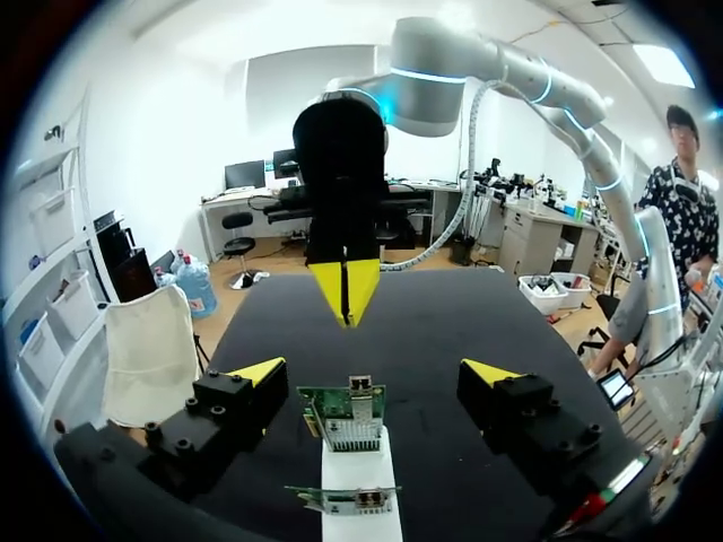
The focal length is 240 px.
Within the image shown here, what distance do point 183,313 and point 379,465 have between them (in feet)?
3.101

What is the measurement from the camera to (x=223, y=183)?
2.505 metres

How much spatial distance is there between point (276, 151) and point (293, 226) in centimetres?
100.8

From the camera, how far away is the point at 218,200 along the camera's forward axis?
2.114 metres

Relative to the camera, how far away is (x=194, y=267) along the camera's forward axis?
1461mm

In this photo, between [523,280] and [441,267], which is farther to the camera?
[441,267]

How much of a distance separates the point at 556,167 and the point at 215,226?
4.356 meters

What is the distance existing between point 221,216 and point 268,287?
8.608 ft

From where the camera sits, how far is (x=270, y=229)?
290.6 centimetres

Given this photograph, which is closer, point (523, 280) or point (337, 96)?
point (337, 96)

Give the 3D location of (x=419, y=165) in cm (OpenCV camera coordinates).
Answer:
(57.7, -134.3, 262.4)

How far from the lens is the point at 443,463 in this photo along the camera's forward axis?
20.9cm

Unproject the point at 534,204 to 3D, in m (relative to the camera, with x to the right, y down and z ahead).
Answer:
(1.319, -0.577, 1.535)

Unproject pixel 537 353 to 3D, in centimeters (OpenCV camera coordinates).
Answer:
(30.6, 14.4, 34.6)

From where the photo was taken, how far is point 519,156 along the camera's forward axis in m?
2.327

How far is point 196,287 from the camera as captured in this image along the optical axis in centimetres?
146.4

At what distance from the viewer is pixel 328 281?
14.8 centimetres

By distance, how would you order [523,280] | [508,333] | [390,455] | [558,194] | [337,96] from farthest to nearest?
[558,194] > [523,280] > [508,333] > [390,455] > [337,96]

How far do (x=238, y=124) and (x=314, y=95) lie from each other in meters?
1.060

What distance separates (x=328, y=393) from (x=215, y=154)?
322.2cm

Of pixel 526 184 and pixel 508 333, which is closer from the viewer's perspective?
pixel 508 333

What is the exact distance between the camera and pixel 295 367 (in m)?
0.345

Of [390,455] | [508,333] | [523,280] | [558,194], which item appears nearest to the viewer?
[390,455]
